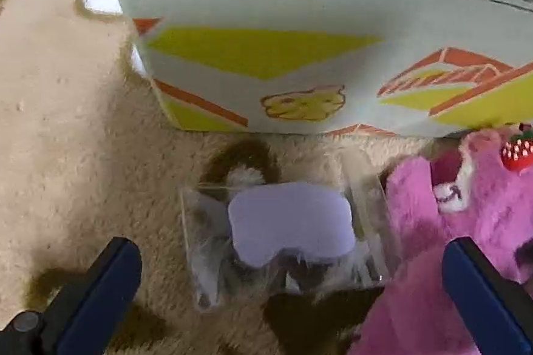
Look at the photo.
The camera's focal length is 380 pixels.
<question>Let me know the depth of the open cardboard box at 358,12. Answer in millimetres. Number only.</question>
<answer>79</answer>
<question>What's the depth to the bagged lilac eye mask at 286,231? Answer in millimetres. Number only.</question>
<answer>114</answer>
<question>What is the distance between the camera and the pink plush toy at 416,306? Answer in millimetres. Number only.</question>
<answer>107</answer>
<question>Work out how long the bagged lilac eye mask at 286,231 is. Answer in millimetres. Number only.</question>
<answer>40</answer>
